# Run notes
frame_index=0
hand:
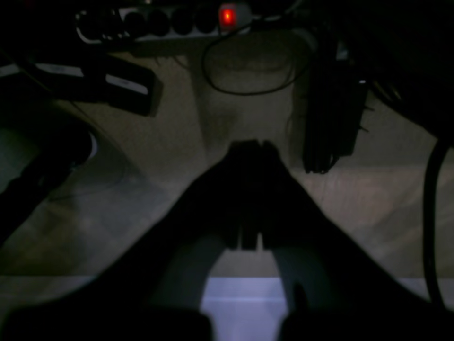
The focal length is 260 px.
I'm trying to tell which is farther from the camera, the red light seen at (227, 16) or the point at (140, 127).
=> the point at (140, 127)
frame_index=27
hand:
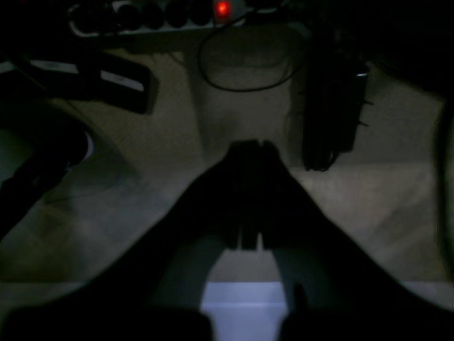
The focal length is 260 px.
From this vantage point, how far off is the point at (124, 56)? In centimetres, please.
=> 59.0 centimetres
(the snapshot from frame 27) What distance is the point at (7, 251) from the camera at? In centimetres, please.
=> 109.3 centimetres
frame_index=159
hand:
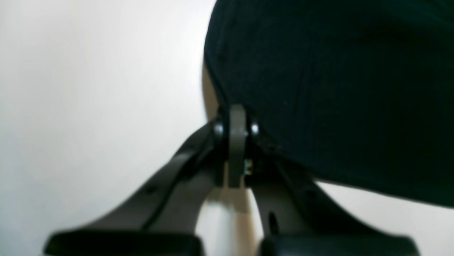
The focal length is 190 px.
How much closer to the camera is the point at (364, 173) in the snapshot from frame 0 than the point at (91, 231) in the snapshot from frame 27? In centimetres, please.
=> 25.5 centimetres
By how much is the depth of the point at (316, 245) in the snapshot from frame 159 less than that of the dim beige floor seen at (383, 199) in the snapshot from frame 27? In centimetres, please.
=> 70.9 centimetres
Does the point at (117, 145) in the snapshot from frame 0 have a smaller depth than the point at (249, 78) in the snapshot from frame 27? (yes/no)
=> no
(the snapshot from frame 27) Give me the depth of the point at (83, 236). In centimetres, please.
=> 99.2 centimetres
